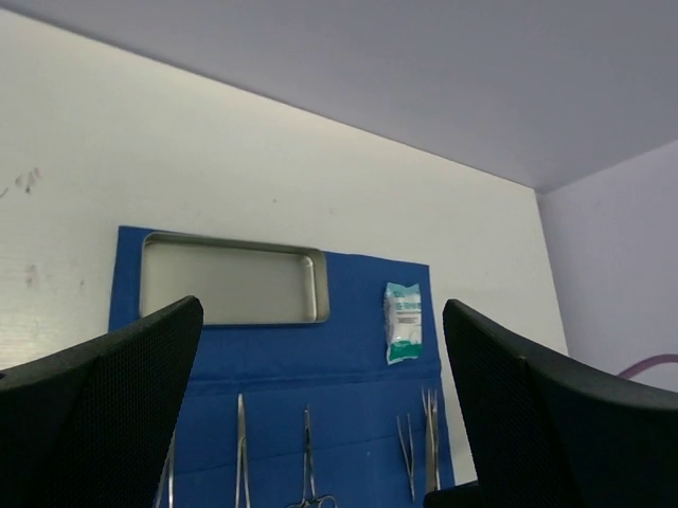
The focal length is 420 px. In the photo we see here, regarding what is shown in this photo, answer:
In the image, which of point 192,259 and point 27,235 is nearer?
point 27,235

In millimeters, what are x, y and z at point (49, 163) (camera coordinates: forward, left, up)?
(383, 269, 87)

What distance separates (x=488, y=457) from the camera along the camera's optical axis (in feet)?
0.339

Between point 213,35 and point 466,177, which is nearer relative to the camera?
point 213,35

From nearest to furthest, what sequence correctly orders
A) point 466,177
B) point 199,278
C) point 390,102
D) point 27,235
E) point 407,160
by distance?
1. point 27,235
2. point 199,278
3. point 390,102
4. point 407,160
5. point 466,177

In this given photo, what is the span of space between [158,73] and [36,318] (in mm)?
292

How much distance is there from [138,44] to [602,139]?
0.716 metres

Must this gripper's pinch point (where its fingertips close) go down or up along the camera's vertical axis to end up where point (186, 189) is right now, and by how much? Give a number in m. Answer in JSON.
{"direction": "up", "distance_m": 0.091}

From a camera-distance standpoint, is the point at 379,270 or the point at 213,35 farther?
the point at 379,270

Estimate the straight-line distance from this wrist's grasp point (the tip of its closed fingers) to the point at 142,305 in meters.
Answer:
0.305

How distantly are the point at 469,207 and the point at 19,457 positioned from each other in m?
0.732

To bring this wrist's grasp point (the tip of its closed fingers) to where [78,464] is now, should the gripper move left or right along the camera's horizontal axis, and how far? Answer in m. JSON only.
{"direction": "left", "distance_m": 0.044}

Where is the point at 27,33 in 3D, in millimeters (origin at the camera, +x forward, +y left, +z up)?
(403, 304, 219)

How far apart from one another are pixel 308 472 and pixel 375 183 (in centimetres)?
39.1

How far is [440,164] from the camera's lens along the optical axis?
71.6 cm

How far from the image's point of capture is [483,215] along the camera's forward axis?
749 mm

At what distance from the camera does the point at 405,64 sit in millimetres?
506

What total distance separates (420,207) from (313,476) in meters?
0.412

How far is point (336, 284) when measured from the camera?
0.527 meters

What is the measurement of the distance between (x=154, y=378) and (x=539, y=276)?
0.818m

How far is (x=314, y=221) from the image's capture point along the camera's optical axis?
53.5 cm

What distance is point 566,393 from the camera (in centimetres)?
7.0

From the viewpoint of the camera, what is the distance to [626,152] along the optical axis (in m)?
0.748

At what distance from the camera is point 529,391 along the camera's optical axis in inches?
3.23

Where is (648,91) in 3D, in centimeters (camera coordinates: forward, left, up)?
(58.2, -44.2, 23.5)

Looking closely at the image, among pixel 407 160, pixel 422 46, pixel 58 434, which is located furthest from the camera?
pixel 407 160

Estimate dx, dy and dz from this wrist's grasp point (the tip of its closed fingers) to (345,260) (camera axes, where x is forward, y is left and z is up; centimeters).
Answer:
(39.5, -1.7, 1.2)
